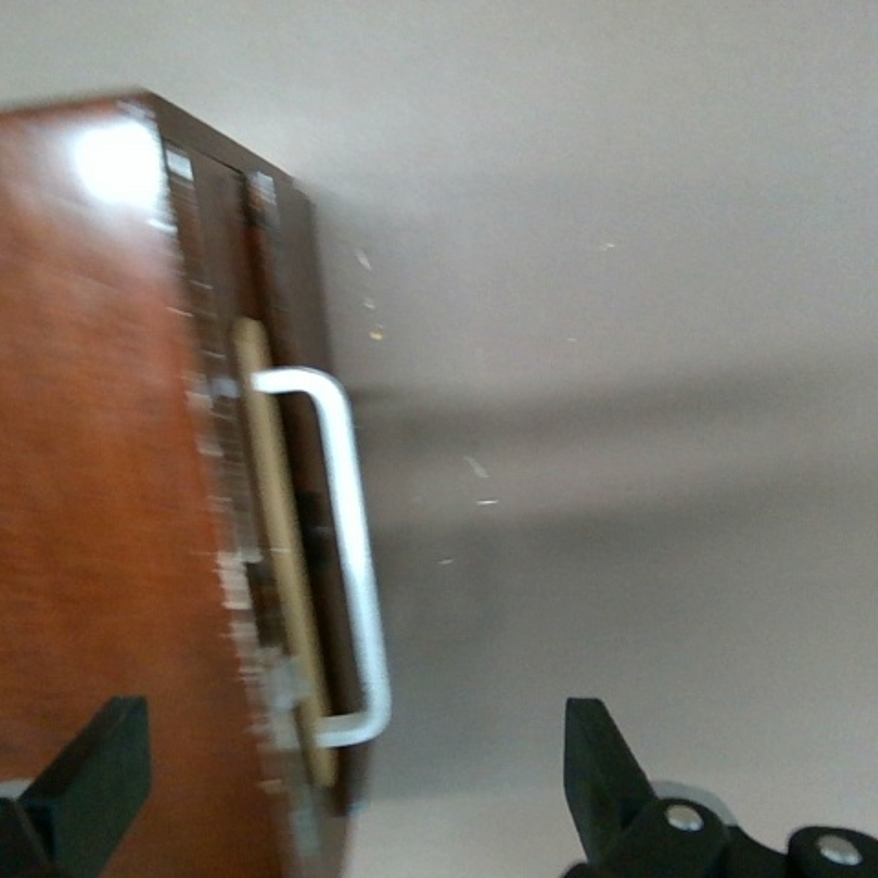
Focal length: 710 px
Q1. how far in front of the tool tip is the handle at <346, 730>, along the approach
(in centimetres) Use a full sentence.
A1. In the gripper's forward direction, the gap from the tips to the handle at <346, 730> measures 13.1 centimeters.

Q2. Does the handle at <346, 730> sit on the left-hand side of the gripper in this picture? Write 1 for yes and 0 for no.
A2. 1

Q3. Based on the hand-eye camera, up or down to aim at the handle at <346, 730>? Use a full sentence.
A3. In this camera frame, the fingers aim at the handle at <346, 730> once they move down.

